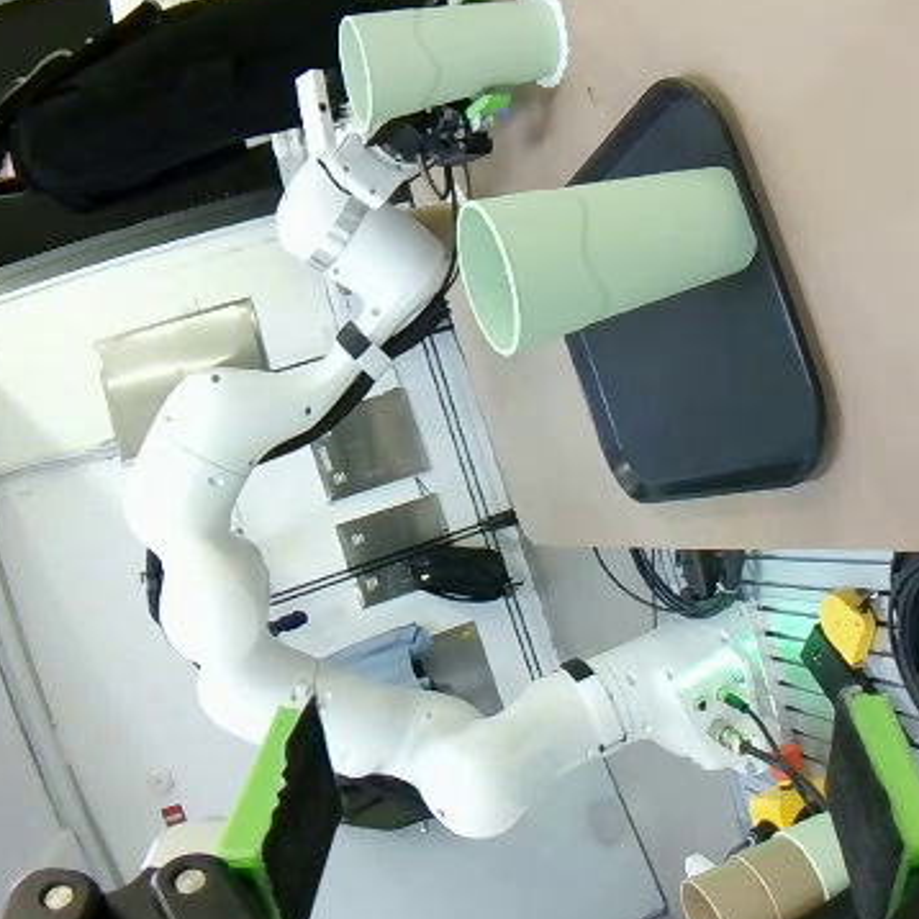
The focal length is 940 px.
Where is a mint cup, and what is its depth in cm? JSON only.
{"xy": [566, 257], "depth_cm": 47.4}
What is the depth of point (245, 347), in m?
4.069
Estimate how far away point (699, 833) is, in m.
3.883
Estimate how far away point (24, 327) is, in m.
3.751
